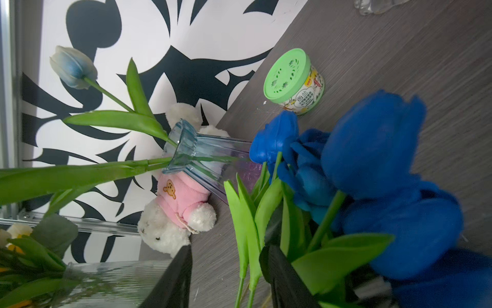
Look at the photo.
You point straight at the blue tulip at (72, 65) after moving 18.0 cm to the left and 8.6 cm up.
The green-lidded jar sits 18.4 cm from the gripper's fingertips.
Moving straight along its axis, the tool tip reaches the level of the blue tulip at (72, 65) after 14.2 cm.
